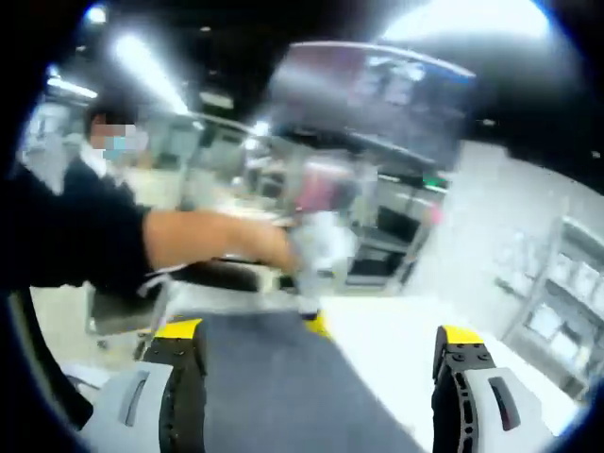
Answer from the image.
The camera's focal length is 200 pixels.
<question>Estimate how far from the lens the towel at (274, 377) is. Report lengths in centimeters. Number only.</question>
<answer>25.4</answer>
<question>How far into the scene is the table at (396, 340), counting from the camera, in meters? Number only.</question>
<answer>0.457</answer>
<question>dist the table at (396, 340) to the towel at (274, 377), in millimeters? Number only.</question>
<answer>356</answer>
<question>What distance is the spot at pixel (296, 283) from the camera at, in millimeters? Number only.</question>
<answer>302</answer>
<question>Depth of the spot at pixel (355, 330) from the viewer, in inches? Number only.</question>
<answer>17.9</answer>
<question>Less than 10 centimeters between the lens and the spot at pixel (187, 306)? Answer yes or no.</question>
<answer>No.</answer>
